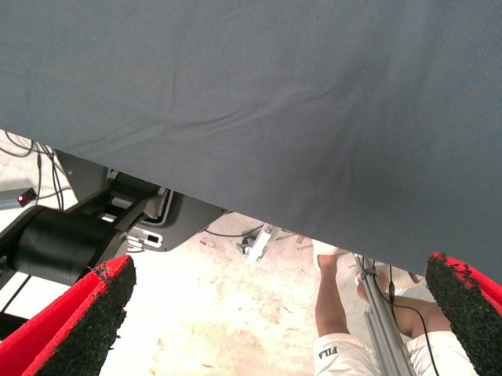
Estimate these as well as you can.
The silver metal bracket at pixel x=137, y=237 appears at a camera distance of 38.4in.
